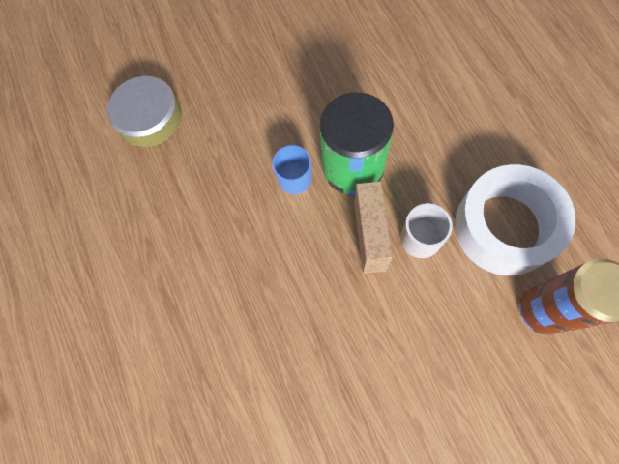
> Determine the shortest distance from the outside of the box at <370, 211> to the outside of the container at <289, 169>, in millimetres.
57
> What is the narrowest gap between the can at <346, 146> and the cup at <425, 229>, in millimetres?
57
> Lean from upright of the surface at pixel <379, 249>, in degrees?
90
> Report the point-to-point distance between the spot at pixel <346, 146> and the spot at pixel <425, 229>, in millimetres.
149
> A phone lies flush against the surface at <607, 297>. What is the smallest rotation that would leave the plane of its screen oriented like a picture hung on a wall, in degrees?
90
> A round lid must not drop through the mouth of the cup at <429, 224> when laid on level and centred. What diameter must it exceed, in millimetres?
43
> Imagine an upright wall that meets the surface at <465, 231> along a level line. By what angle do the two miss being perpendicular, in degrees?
88
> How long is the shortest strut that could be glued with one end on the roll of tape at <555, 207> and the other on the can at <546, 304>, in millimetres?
17
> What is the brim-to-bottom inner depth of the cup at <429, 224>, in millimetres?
46
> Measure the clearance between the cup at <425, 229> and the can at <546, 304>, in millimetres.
101
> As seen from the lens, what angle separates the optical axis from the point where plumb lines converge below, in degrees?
17
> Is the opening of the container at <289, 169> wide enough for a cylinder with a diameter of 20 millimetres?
yes
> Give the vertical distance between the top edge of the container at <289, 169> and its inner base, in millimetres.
39
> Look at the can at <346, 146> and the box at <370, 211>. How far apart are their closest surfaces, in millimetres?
10
